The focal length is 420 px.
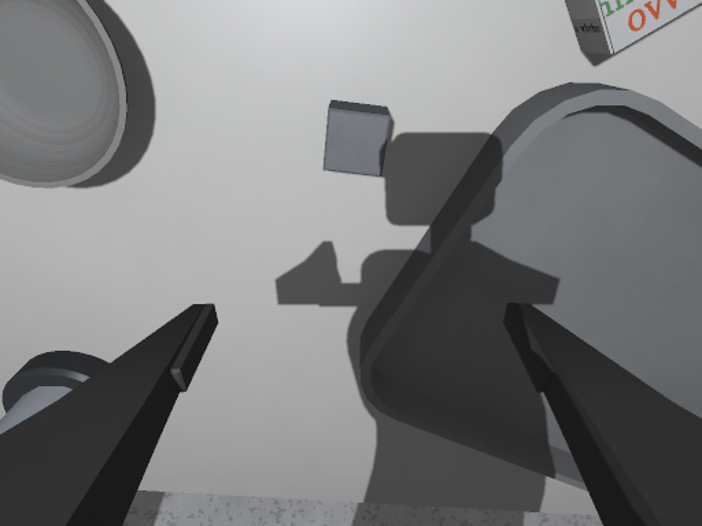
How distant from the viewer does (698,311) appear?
0.27 m

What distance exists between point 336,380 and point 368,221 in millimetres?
126

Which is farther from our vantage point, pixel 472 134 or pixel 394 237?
pixel 394 237

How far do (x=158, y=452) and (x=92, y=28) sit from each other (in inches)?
12.13

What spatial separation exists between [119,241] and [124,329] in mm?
68

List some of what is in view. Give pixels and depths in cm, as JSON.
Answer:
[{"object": "block", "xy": [355, 137], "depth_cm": 19.0}, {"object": "bowl", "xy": [58, 93], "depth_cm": 20.5}, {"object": "tray", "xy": [558, 251], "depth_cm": 24.6}]

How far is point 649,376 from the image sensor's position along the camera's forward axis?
0.962 feet

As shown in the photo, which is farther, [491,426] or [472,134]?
[491,426]

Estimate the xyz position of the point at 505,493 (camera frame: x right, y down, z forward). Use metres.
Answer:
(0.135, 0.203, 0.366)

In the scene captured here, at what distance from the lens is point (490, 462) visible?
345 mm

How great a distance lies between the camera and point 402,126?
21.5cm

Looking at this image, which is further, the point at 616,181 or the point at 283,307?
the point at 283,307

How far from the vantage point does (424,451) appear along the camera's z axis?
0.34m

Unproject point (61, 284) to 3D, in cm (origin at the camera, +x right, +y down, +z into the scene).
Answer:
(-18.3, 1.3, 26.4)

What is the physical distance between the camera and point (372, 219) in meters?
0.24

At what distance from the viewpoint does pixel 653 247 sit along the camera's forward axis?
0.801 ft

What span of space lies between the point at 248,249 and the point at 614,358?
25.5cm

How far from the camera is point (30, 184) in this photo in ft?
0.66
